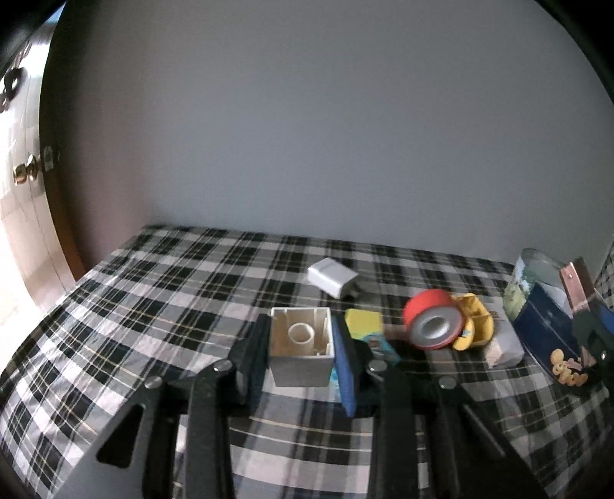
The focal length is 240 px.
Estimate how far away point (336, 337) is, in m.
0.102
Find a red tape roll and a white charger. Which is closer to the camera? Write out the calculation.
Red tape roll: pixel (433, 321), depth ≈ 17.8 cm
White charger: pixel (333, 278), depth ≈ 25.1 cm
Depths: 17.8 < 25.1
Closer: red tape roll
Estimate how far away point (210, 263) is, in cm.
30.0
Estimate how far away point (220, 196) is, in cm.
36.8
